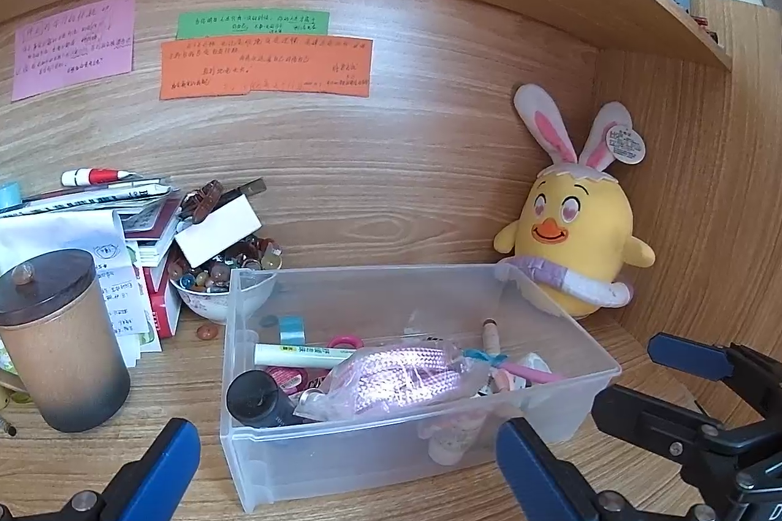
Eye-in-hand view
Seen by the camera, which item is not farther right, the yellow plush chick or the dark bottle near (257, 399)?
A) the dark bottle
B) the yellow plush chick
A) the dark bottle
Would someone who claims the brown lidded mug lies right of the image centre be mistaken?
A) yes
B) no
A) yes
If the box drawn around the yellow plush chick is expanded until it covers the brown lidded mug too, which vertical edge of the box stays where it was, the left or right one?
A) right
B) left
A) right
